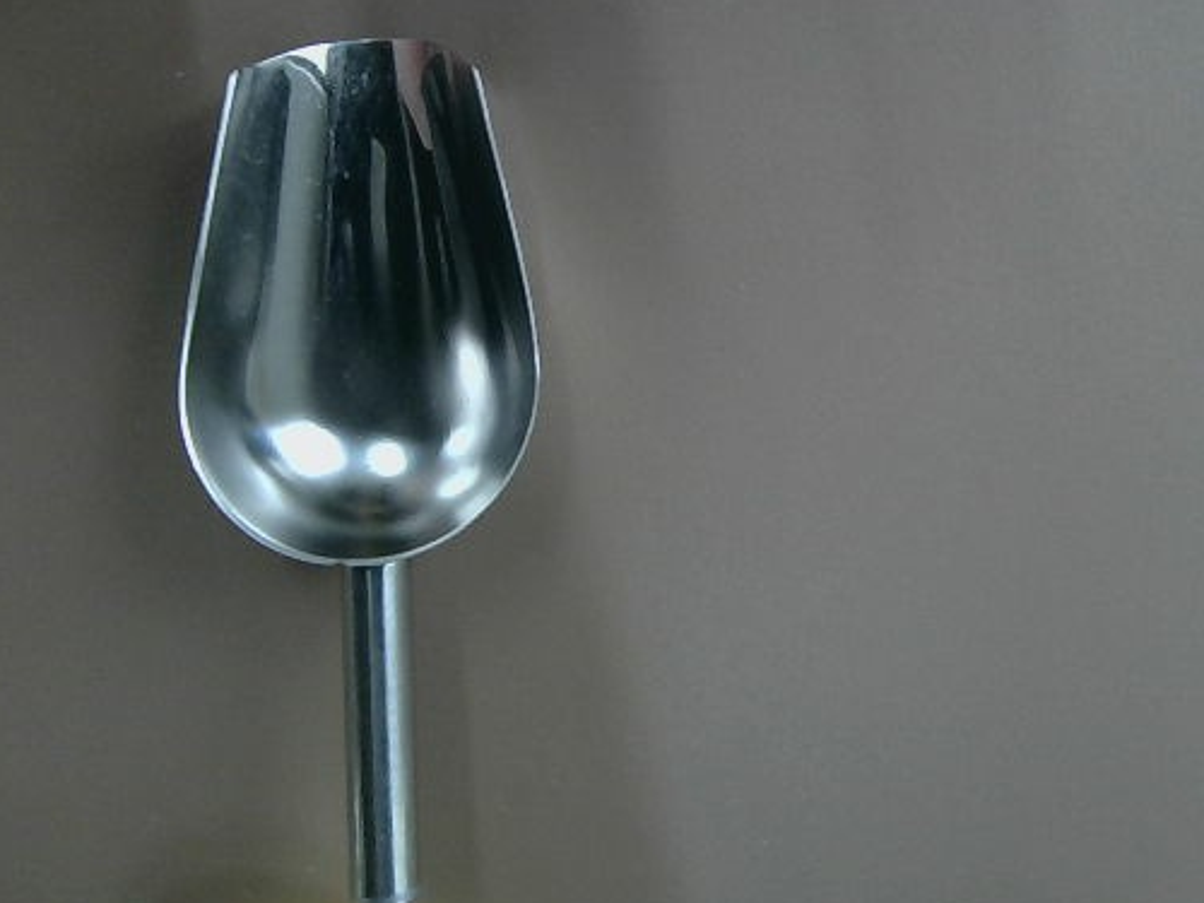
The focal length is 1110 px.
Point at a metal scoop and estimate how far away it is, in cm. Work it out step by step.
Location: (359, 359)
Opposite edges: (189, 446), (501, 488)
Apparent size = √((501 - 189)² + (488 - 446)²) = 315 px
Actual size ≈ 8.5 cm
Distance = focal length × actual size / apparent size = 1110 × 8.5 / 315 = 30.0 cm
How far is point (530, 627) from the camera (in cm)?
35.2
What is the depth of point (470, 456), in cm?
30.9
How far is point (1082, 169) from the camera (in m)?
0.330
